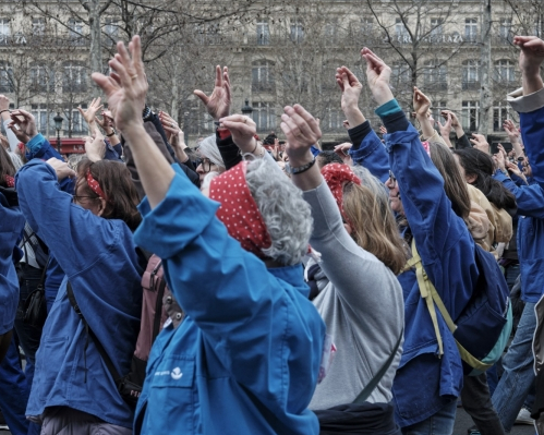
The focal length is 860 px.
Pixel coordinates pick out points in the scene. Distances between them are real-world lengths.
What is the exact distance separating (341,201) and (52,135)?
54811 millimetres

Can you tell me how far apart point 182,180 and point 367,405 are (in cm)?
142

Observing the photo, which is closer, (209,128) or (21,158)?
(21,158)

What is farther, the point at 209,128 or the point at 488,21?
the point at 209,128

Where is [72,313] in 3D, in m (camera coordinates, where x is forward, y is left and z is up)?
(4.10, 0.94, -0.45)

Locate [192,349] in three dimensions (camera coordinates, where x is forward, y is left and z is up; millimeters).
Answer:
(2304, 212, -351)

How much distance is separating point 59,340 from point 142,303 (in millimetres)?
435

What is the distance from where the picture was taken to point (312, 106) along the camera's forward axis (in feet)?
141

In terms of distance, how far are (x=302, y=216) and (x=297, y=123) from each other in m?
0.41

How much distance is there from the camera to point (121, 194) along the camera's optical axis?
4295mm

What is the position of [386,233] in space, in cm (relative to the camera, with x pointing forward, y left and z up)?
(344, -46, -7)

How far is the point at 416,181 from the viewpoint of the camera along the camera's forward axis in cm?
394

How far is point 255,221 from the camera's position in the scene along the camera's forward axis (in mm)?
2291

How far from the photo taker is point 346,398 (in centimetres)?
313

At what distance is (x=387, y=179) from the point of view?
4.68m

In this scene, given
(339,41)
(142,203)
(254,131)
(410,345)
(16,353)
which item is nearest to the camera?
(142,203)

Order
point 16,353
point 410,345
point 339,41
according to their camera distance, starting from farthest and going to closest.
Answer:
1. point 339,41
2. point 16,353
3. point 410,345

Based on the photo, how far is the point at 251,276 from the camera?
2095 millimetres

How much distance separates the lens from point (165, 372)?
2.32 m

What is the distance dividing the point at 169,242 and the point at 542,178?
2655mm

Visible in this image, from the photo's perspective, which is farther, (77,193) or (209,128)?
(209,128)

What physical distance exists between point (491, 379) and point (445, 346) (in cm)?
360

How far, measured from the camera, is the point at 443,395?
13.0 ft
